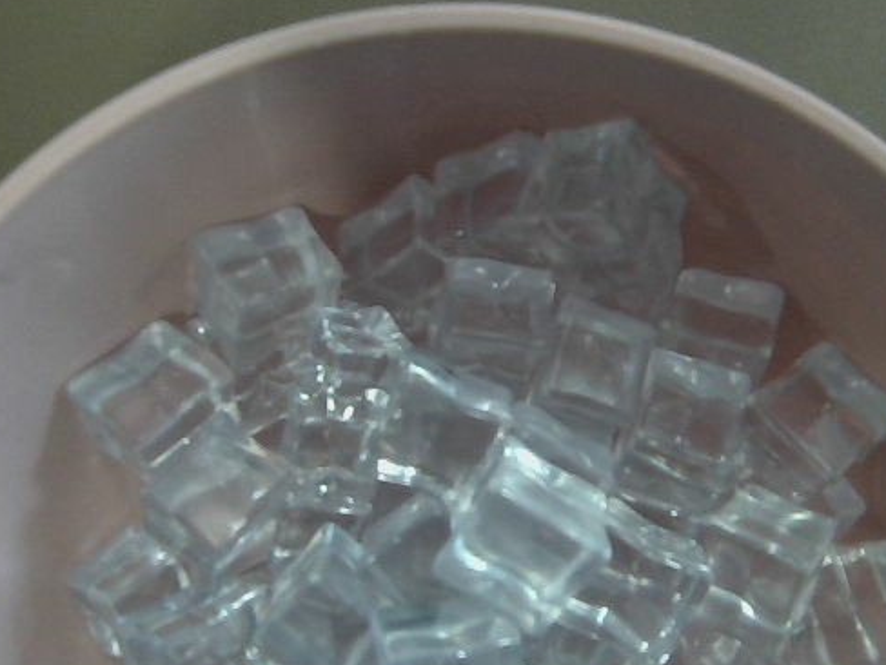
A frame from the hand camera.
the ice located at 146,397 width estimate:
1.1 in
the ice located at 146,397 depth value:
6.6 in
